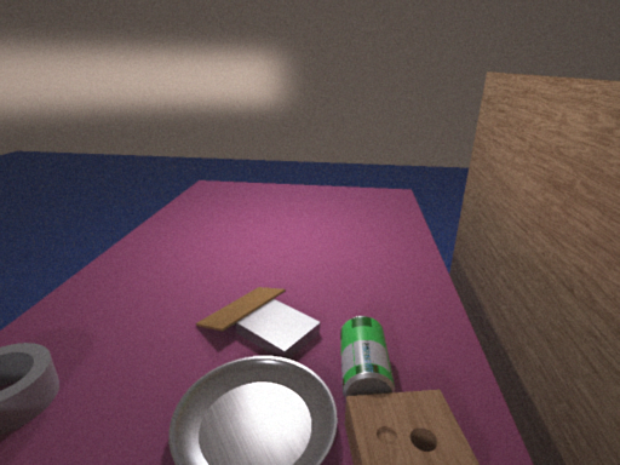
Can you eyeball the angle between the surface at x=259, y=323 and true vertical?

Approximately 90°

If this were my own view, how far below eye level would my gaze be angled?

Approximately 24°

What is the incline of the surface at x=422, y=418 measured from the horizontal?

Approximately 0°

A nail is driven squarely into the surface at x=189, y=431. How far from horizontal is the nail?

Approximately 65°

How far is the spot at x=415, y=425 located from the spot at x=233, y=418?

Approximately 22.1 cm

